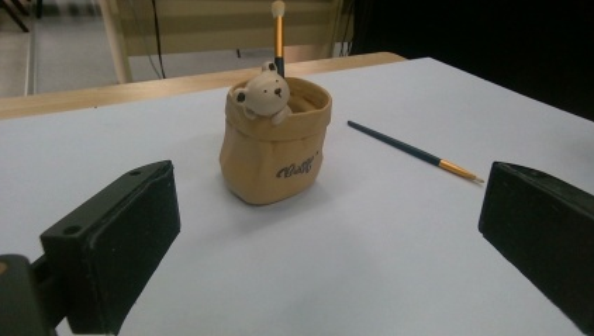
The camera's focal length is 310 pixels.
**Question:** Find the depth of the surface at (x=573, y=163). Use inches. Round it. Format: JSON
**Answer:** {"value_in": 14}

**Question:** Measure how far the surface at (x=45, y=82) and the surface at (x=573, y=163) are from each other. Use inches. Round it. Format: JSON
**Answer:** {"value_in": 94}

**Question:** ok so the surface at (x=563, y=187) and the surface at (x=255, y=220), which one is further away from the camera in this shot
Format: JSON
**Answer:** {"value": "surface at (x=255, y=220)"}

**Question:** ok so the surface at (x=78, y=49) and the surface at (x=317, y=117), which one is further away from the camera in this shot
Format: JSON
**Answer:** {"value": "surface at (x=78, y=49)"}

**Question:** Tell me how far into the scene the surface at (x=54, y=34) sits, measured from the camera. Use inches. Round it. Format: JSON
**Answer:** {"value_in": 96}

**Question:** Please report the distance between the lens and the surface at (x=45, y=82). Use inches. Round it. Format: JSON
**Answer:** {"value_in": 71}

